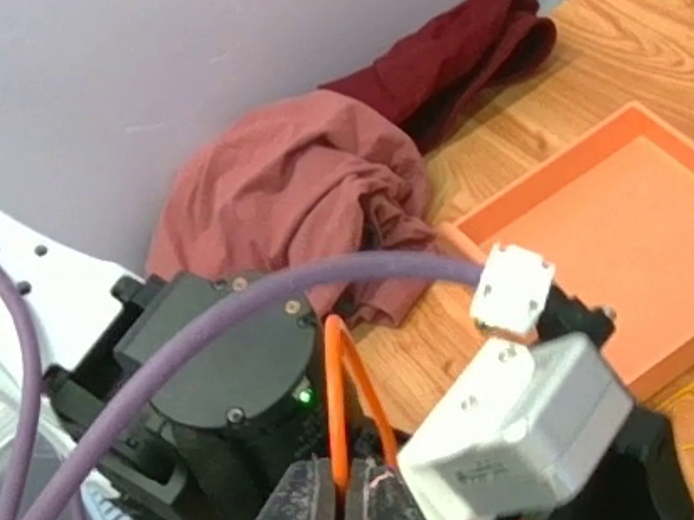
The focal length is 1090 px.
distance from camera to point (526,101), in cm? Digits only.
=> 85
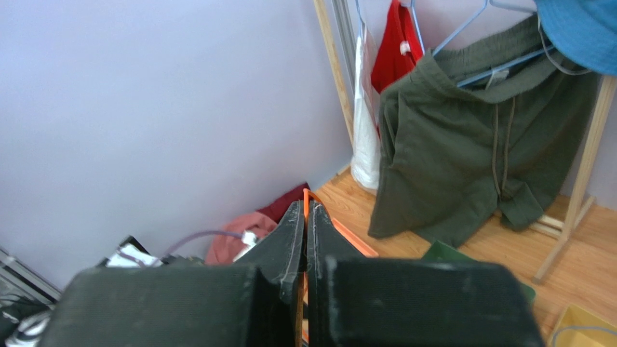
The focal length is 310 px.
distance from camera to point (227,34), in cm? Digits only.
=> 77
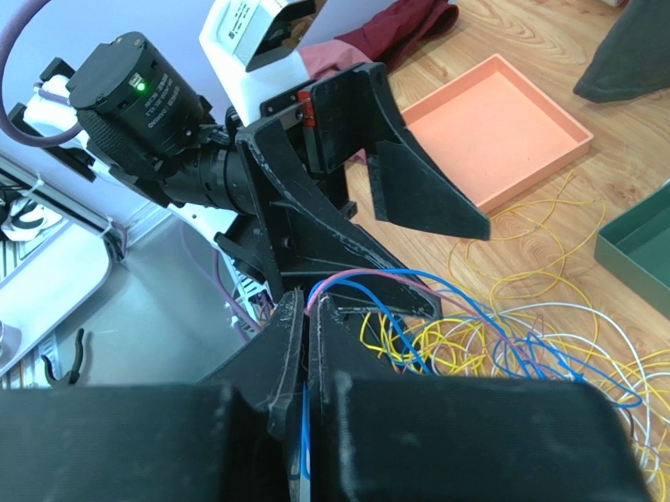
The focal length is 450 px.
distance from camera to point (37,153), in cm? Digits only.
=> 63
